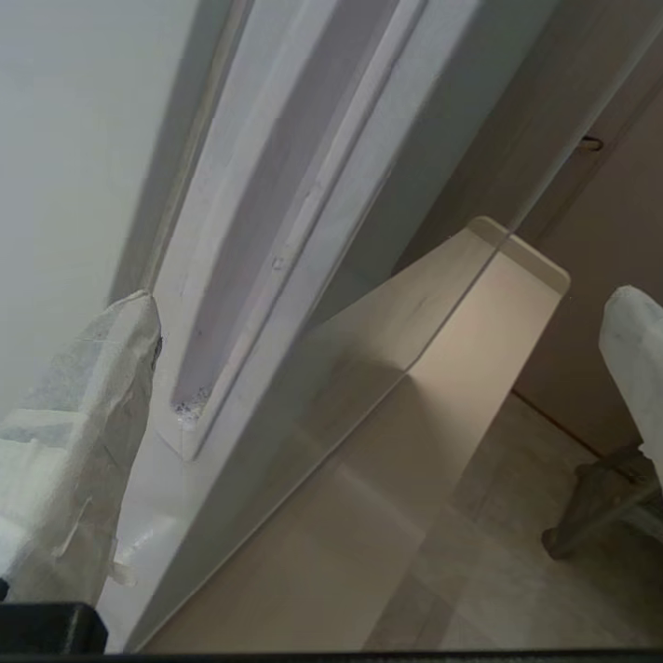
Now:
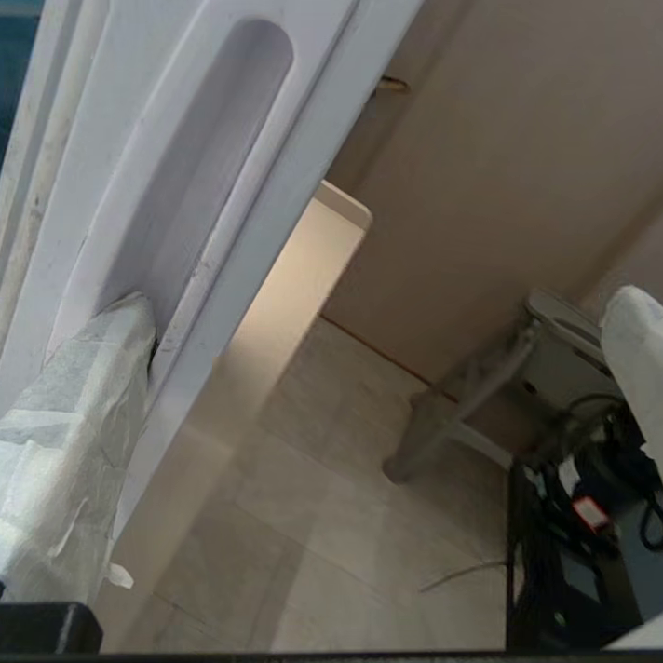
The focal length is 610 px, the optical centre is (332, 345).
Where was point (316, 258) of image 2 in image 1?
[513, 319]
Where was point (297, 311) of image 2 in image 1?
[496, 370]
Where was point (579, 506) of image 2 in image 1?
out of view
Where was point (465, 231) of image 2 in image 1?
[657, 300]
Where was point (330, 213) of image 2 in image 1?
[526, 275]
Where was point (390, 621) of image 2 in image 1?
out of view
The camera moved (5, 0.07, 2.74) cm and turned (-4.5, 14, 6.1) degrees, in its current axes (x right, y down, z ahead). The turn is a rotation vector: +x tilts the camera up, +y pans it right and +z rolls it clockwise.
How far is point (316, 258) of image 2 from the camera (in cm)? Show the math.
In image 1: (513, 319)
Lens distortion: small
Without the rotation = (513, 319) rotated by (4.5, -14, -6.1) degrees = (354, 262)
Parallax in x = 354 - 316 = 38 px
Pixels from centre = 354 - 332 = 22 px
Depth = (focal length * move right - pixels from centre * move ahead) / parallax = (610 * 5 - 22 * 2.74) / 38 = (3050 - 60.28) / 38 = 2989.72 / 38 = 78.7 cm
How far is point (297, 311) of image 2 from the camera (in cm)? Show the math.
In image 1: (496, 370)
Lens distortion: small
Without the rotation = (496, 370) rotated by (4.5, -14, -6.1) degrees = (343, 313)
Parallax in x = 343 - 297 = 46 px
Pixels from centre = 343 - 332 = 11 px
Depth = (focal length * move right - pixels from centre * move ahead) / parallax = (610 * 5 - 11 * 2.74) / 46 = (3050 - 30.14) / 46 = 3019.86 / 46 = 65.6 cm
